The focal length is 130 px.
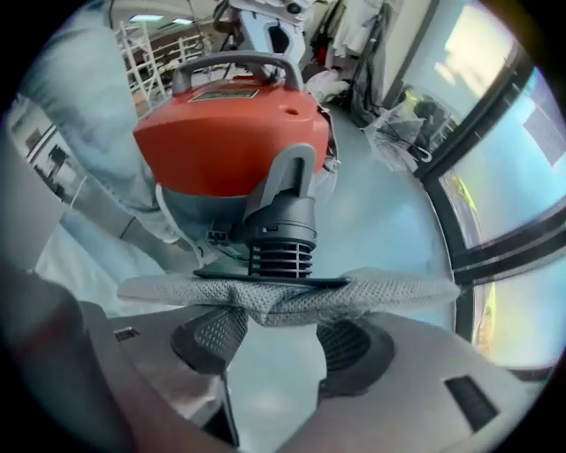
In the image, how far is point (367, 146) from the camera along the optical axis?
915 mm

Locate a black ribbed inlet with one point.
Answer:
(283, 239)

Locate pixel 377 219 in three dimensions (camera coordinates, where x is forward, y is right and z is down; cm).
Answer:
(63.5, 50.6, -4.5)

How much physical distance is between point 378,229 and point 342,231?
223 mm

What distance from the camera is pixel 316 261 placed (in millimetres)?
522

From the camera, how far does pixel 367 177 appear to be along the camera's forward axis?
75.4 cm

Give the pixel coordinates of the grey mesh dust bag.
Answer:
(292, 296)

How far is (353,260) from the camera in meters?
0.535

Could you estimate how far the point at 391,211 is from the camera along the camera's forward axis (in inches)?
26.48

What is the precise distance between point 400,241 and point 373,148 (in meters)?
0.817

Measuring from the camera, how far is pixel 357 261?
53.6 cm

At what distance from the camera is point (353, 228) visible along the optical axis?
597 millimetres

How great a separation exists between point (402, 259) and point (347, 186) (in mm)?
509

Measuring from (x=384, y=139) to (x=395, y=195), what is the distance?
2.092ft

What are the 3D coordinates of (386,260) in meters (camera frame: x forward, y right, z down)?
(0.550, 0.501, 0.159)

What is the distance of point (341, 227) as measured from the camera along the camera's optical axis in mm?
592
